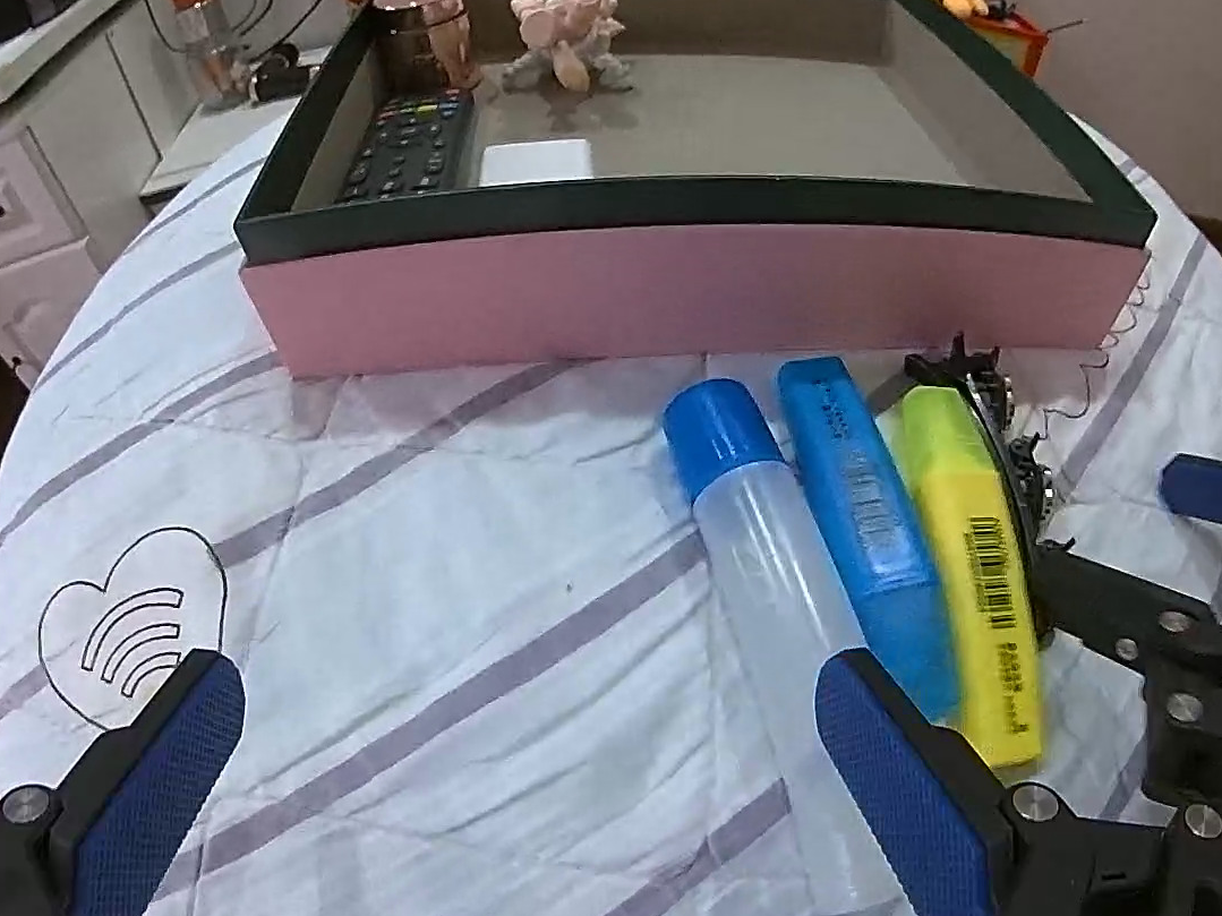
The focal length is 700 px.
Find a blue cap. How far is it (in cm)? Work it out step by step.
Pixel: (719, 431)
Opposite edges: (672, 453), (761, 413)
Size in the image = √((761 - 672)² + (453 - 413)²) = 98 px
Real size ≈ 2.4 cm
Distance from the camera = focal length · real size / size in the image = 700 · 2.4 / 98 = 17.1 cm
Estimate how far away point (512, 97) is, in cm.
29.6
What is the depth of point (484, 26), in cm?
31.2
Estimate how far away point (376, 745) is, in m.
0.141
